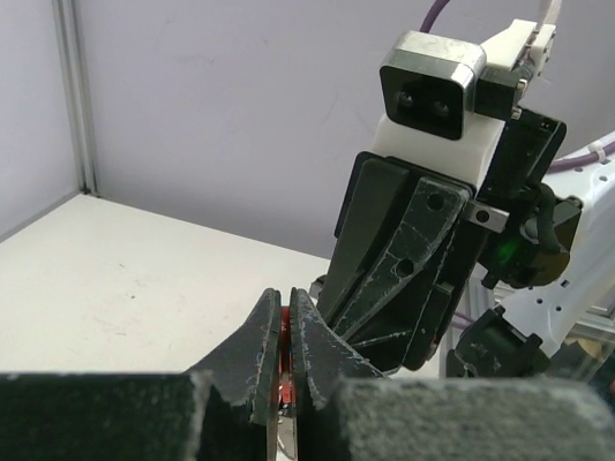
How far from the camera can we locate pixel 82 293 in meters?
0.64

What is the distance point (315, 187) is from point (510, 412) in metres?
0.76

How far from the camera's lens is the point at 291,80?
2.341 ft

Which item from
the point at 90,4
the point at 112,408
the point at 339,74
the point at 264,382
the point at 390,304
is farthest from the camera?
the point at 90,4

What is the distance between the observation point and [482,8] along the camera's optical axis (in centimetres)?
60.3

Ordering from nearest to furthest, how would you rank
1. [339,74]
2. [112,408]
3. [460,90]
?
[112,408], [460,90], [339,74]

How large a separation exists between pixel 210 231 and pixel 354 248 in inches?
25.06

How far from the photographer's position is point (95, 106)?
844mm

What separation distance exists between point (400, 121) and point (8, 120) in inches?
28.45

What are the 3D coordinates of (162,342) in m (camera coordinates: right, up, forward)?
(-0.190, -0.147, 0.580)

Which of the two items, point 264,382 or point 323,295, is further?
point 323,295

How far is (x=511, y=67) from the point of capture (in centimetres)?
19.9

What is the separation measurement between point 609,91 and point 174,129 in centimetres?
67.2

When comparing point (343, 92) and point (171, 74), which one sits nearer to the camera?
point (343, 92)

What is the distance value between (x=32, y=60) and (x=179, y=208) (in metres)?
0.35

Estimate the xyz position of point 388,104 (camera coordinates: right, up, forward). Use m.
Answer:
(0.040, 0.063, 0.228)

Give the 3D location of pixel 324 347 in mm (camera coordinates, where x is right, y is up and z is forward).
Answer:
(4, -24, 94)

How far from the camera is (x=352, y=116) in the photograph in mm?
715

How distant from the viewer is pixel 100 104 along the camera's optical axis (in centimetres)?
83.8

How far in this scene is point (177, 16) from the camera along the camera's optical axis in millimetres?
716

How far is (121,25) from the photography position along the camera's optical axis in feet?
2.46

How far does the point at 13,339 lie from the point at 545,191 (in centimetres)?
60.4

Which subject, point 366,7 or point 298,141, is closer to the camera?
point 366,7
